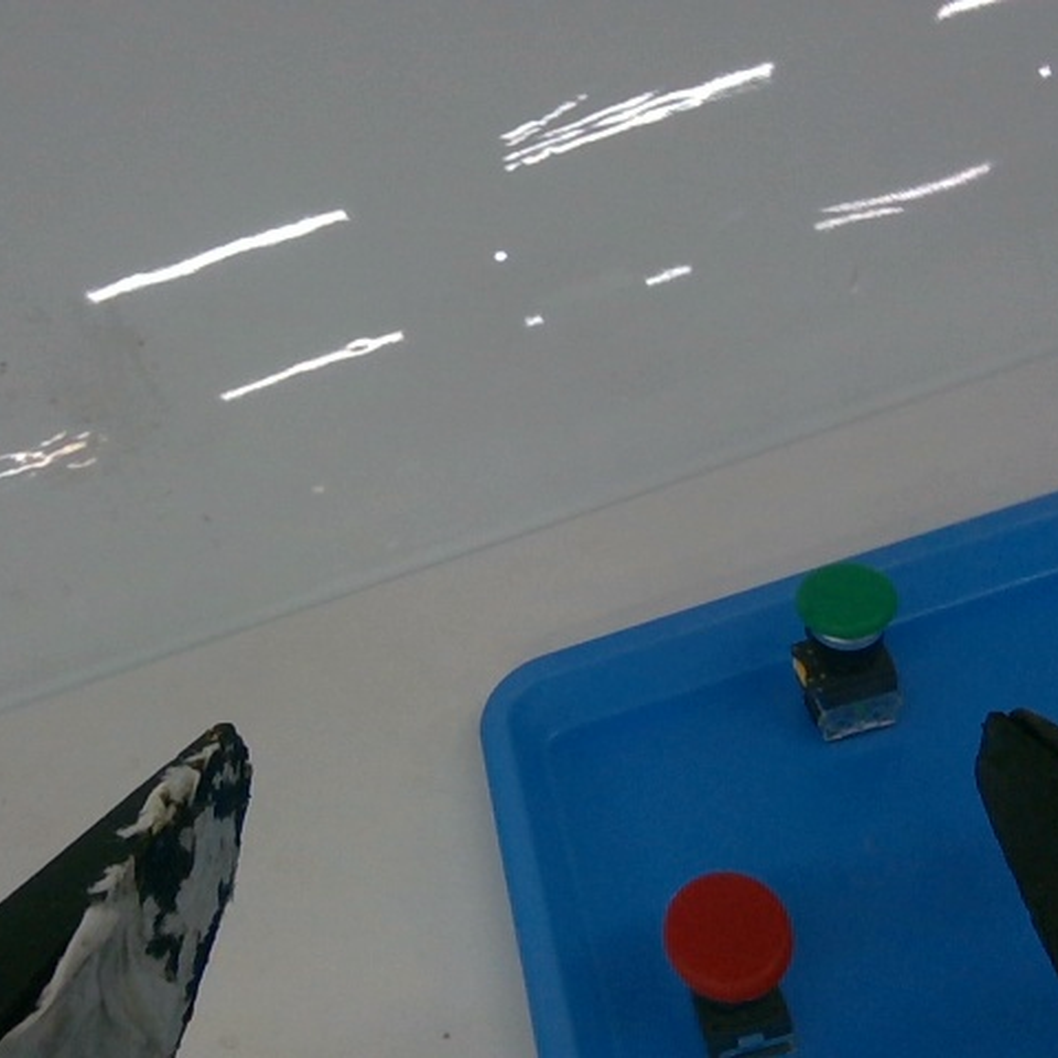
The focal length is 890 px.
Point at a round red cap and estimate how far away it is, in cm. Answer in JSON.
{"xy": [726, 924], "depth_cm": 26.3}
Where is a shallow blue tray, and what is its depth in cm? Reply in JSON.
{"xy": [657, 754], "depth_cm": 39.7}
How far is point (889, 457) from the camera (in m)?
0.514
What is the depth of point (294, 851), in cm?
40.9
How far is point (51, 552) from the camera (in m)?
0.533
